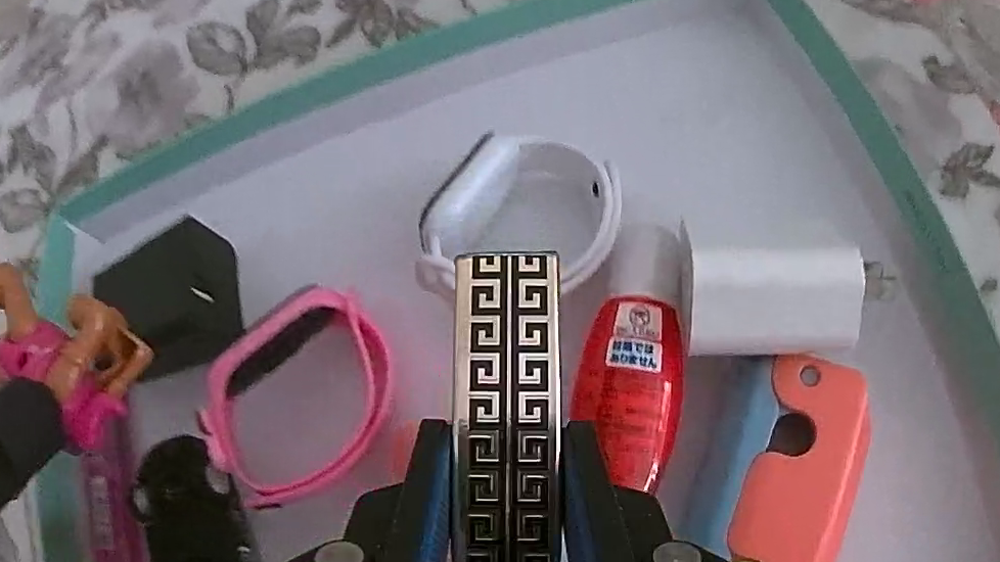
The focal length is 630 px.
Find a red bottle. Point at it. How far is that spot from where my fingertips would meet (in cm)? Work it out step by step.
Where the fingertips would meet: pixel (504, 446), depth ≈ 12.9 cm
Red bottle: pixel (632, 372), depth ≈ 15.1 cm
Forward = object depth - fingertip depth = 15.1 - 12.9 = 2.2 cm
Right of the fingertips ≈ 3.2 cm
Down from the fingertips ≈ -1.2 cm
Distance = √(forward² + right² + down²) = √(2.2² + 3.2² + (-1.2)²) = 4.1 cm
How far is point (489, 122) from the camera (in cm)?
21.2
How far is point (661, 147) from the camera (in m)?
0.196
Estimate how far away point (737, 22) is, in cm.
20.8
